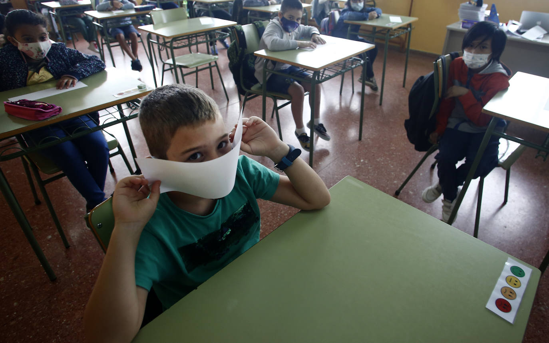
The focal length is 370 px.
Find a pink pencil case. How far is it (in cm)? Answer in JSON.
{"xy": [31, 109], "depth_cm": 121.0}
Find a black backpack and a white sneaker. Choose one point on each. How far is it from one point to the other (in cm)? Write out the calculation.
Black backpack: pixel (425, 105), depth: about 147.6 cm
White sneaker: pixel (448, 207), depth: about 153.8 cm
Difference in the image plane: about 42.5 cm
Depth difference = 153.8 - 147.6 = 6.2 cm
Distance = sqrt(difference in the image plane^2 + depth difference^2) = sqrt(42.5^2 + 6.2^2) = 42.9 cm
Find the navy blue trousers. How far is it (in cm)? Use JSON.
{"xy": [77, 155], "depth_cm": 142.9}
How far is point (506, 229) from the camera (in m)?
1.541
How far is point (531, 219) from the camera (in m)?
1.589
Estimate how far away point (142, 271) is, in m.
0.718
